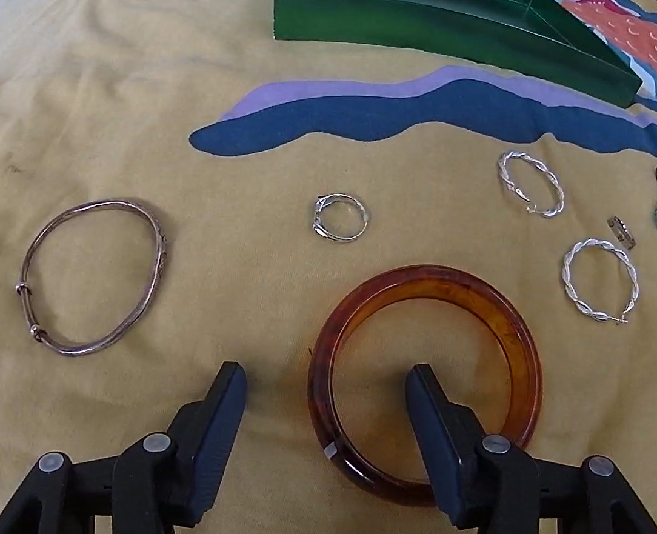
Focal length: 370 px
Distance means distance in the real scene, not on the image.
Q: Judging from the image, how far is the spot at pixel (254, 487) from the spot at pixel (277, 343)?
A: 4.4 cm
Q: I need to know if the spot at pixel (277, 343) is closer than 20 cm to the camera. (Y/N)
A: Y
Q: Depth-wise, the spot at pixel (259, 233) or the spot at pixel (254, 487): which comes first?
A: the spot at pixel (254, 487)
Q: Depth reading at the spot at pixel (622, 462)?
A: 9.2 cm
